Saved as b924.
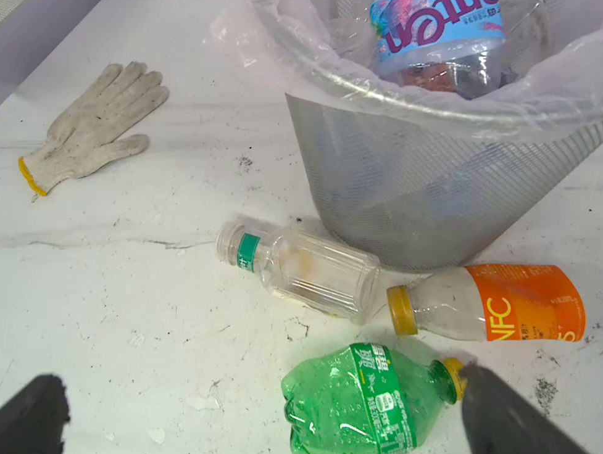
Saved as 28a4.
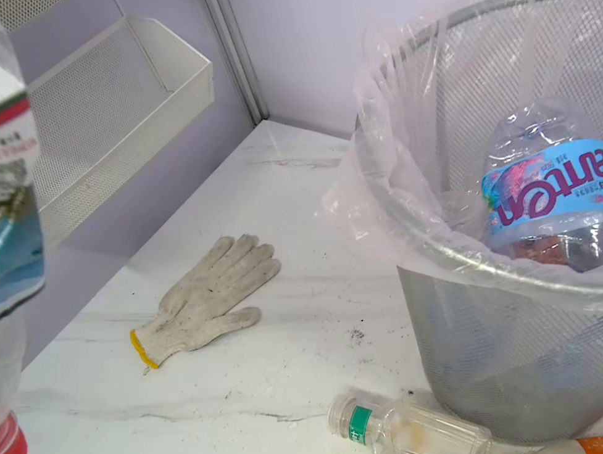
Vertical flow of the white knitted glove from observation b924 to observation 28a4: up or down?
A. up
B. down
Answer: B
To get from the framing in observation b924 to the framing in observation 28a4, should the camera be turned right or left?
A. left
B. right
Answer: A
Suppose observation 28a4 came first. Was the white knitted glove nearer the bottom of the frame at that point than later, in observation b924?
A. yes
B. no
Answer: A
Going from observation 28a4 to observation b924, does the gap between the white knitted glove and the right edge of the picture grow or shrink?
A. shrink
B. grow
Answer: B
